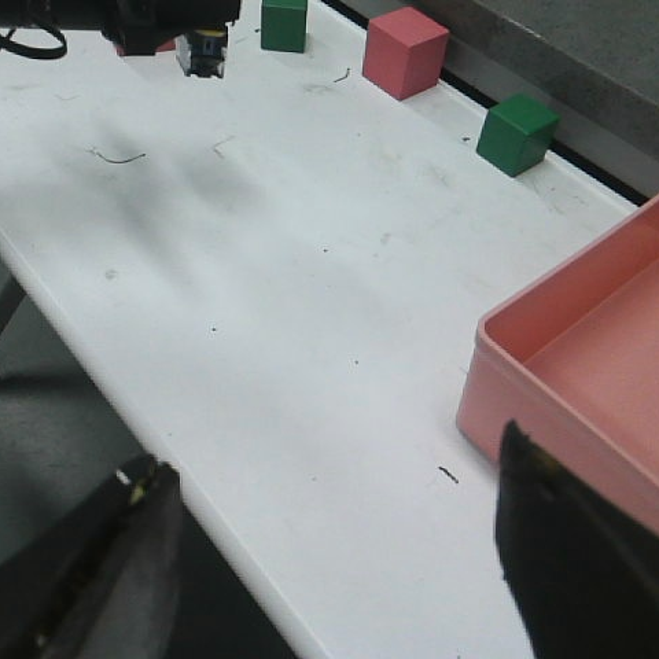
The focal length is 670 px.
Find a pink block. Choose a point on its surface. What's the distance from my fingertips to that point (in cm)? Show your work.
Where the fingertips would meet: at (338, 499), depth: about 11.7 cm
Pink block: at (405, 44), depth: about 66.6 cm
Forward = object depth - fingertip depth = 66.6 - 11.7 = 54.9 cm
Right of the fingertips: about 8.0 cm
Down from the fingertips: about -29.6 cm
Distance = sqrt(forward^2 + right^2 + down^2) = sqrt(54.9^2 + 8.0^2 + (-29.6)^2) = 62.9 cm
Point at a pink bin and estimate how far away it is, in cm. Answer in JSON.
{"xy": [625, 360], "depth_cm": 51.0}
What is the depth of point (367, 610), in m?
0.387
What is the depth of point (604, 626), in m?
0.075
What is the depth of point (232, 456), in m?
0.437
